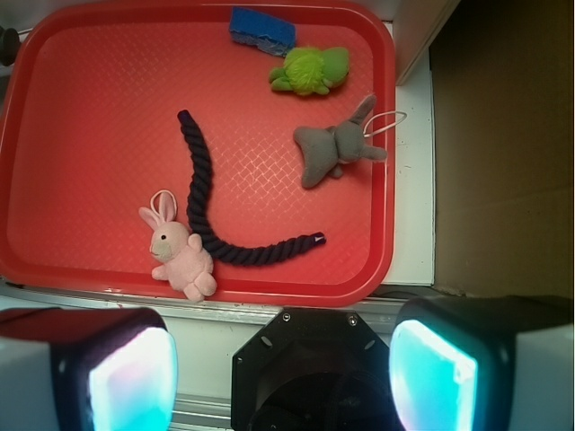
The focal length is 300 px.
real distance pixel [163, 123] to pixel [274, 210] (centimeters) = 14
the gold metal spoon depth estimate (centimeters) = no gold metal spoon visible
cardboard pixel = [504, 144]
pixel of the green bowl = no green bowl in this image
